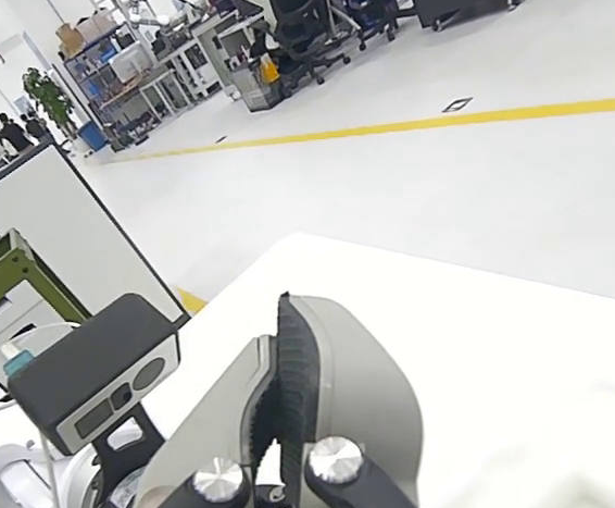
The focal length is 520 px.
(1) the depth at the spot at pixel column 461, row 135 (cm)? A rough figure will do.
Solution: approx. 242 cm
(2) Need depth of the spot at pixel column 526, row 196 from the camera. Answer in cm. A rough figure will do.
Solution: approx. 175 cm
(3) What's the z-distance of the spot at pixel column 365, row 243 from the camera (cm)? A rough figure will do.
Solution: approx. 208 cm
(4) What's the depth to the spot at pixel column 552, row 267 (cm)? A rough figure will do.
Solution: approx. 141 cm
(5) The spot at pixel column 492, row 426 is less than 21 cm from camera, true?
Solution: no
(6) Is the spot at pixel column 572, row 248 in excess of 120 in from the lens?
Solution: no
